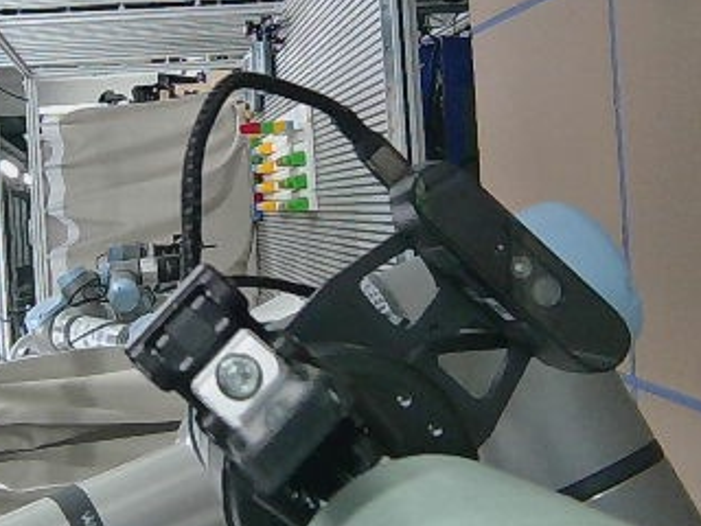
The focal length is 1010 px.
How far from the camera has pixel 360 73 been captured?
2.25m

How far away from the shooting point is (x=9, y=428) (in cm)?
182.3

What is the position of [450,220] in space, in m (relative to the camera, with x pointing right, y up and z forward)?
(0.034, 0.015, 0.354)

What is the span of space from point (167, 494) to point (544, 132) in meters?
0.77

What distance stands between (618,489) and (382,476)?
0.19m

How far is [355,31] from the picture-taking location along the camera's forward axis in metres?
2.23

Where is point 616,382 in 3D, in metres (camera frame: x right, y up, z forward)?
(0.106, -0.047, 0.429)

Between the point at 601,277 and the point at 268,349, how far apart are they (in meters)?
0.23

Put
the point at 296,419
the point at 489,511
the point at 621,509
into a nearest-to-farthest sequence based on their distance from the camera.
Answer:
the point at 489,511
the point at 296,419
the point at 621,509

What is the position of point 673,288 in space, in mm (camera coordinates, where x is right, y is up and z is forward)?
(281, -21, 938)

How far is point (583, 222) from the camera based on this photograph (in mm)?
490

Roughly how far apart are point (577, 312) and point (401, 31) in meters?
1.74

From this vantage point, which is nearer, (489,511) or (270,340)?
(489,511)

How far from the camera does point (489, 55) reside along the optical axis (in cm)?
132.2

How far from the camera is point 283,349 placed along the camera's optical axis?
26.5cm

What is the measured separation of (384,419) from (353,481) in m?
0.07

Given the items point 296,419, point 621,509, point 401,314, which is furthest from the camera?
point 621,509

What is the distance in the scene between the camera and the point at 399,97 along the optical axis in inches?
80.42

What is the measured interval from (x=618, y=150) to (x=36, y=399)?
120.4cm

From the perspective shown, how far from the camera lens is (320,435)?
0.24 meters

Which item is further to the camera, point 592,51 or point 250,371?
point 592,51

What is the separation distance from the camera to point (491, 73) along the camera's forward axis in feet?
4.36

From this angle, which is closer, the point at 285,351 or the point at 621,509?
the point at 285,351
